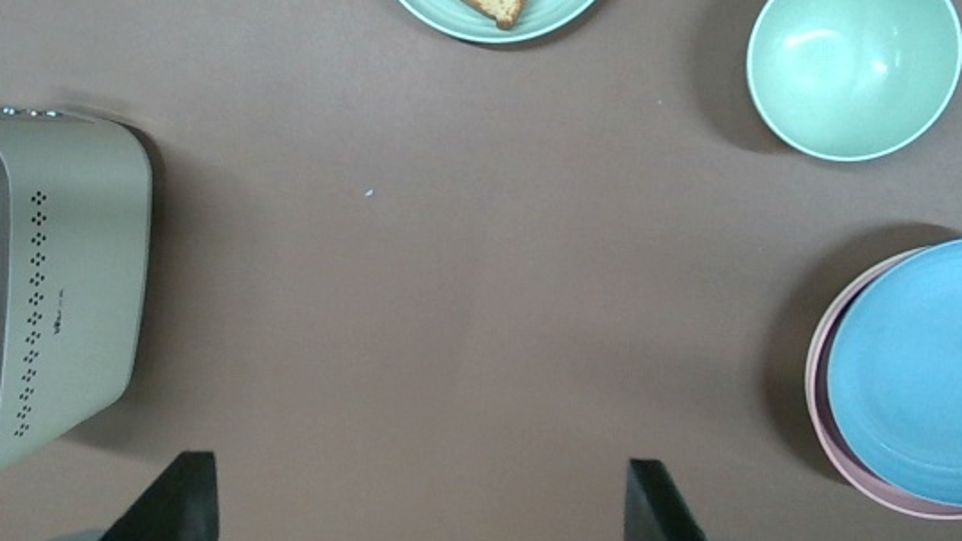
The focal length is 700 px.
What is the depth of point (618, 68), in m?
0.524
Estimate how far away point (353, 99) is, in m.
0.551
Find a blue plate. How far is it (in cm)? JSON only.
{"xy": [932, 352], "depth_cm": 50.6}
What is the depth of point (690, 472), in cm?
55.6
